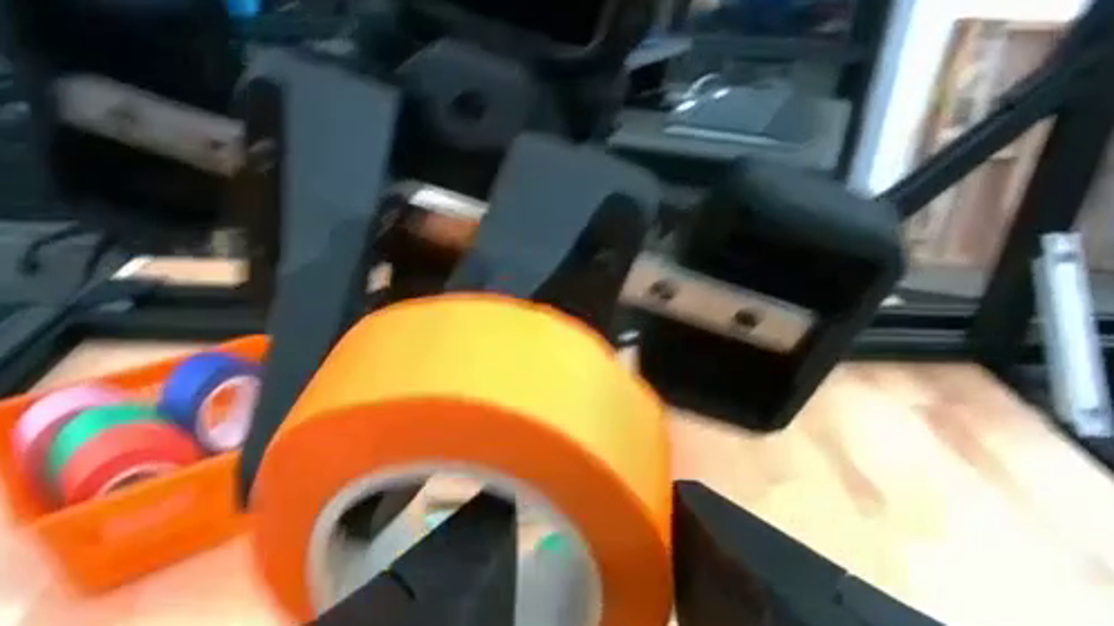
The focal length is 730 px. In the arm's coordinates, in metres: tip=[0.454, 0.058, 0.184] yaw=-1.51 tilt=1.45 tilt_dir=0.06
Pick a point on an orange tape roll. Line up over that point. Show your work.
Orange tape roll: pixel (467, 387)
Where the gripper would land: (589, 512)
Offset right in the image ~ -0.017 m
Offset up in the image ~ -0.016 m (measured in the arm's xy plane; from this camera angle, the point appears above the landing spot)
Image right, in the arm's axes = (cos(yaw), sin(yaw)) = (cos(-1.51), sin(-1.51)) = (0.061, -0.998)
Image up, in the arm's axes = (-sin(yaw), cos(yaw)) = (0.998, 0.061)
Move = offset right * image right + offset up * image up = -0.017 * (0.061, -0.998) + (-0.016) * (0.998, 0.061) = (-0.017, 0.016) m
Goal = tip + move = (0.454, 0.058) + (-0.017, 0.016) = (0.437, 0.074) m
Length of the move = sqrt((-0.017)**2 + 0.016**2) = 0.023 m
Lined up before moving (within 0.02 m)? 0.023 >= 0.02, so no
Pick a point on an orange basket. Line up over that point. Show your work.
Orange basket: pixel (115, 537)
Where the gripper would land: (589, 512)
Offset right in the image ~ -0.185 m
Offset up in the image ~ 0.166 m (measured in the arm's xy plane; from this camera angle, the point appears below the landing spot)
Image right, in the arm's axes = (cos(yaw), sin(yaw)) = (cos(-1.51), sin(-1.51)) = (0.061, -0.998)
Image up, in the arm's axes = (-sin(yaw), cos(yaw)) = (0.998, 0.061)
Move = offset right * image right + offset up * image up = -0.185 * (0.061, -0.998) + 0.166 * (0.998, 0.061) = (0.154, 0.195) m
Goal = tip + move = (0.454, 0.058) + (0.154, 0.195) = (0.608, 0.253) m
Length of the move = sqrt(0.154**2 + 0.195**2) = 0.248 m
Lined up before moving (within 0.02 m)? 0.248 >= 0.02, so no
